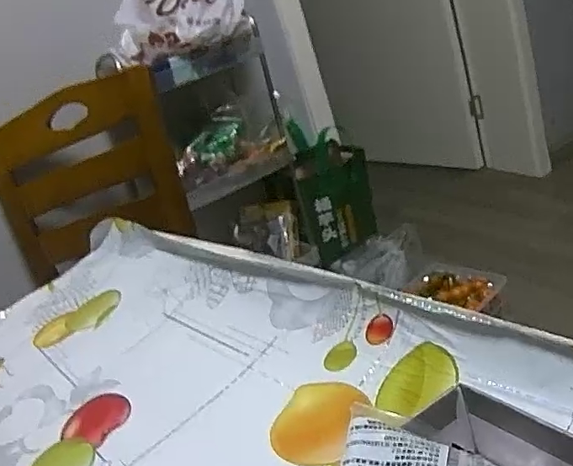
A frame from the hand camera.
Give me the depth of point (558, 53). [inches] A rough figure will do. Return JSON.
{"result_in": 88}
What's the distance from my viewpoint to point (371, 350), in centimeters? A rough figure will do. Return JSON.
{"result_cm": 32}
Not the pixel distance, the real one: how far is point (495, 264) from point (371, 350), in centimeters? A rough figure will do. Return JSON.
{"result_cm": 161}
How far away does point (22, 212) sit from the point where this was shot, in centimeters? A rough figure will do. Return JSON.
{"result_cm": 129}
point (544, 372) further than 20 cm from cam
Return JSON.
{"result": true}
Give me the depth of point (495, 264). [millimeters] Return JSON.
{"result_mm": 1821}
